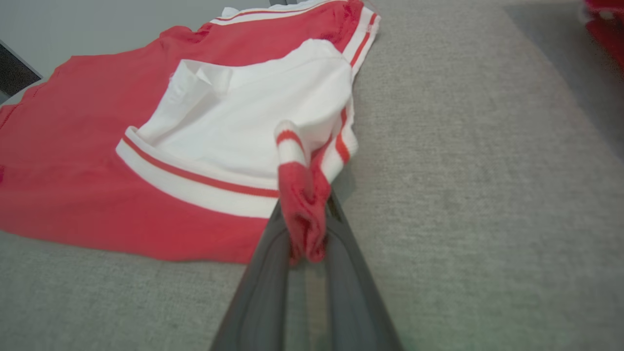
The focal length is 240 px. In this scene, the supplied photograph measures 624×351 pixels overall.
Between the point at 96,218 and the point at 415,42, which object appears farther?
the point at 415,42

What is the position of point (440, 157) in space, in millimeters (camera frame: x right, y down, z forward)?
(57, -7, 104)

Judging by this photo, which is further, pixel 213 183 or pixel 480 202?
pixel 213 183

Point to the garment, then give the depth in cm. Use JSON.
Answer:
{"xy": [98, 161], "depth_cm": 15.0}

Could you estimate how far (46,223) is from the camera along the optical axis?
0.433 feet

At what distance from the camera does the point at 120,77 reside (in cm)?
22.2

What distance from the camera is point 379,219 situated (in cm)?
9.5

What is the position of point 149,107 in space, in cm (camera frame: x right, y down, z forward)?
(-12.0, -4.9, 17.6)

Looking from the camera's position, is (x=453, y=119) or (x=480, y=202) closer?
(x=480, y=202)

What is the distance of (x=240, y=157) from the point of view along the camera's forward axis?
4.57 inches

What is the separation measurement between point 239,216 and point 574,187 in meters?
0.135

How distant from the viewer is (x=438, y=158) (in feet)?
0.342

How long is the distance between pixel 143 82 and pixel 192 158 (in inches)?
5.46

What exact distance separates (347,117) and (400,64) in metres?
0.063

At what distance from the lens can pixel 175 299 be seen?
9.7 centimetres

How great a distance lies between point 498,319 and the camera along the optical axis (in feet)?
0.233

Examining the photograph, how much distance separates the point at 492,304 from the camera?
0.241 feet

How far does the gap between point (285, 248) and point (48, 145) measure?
8.86 inches
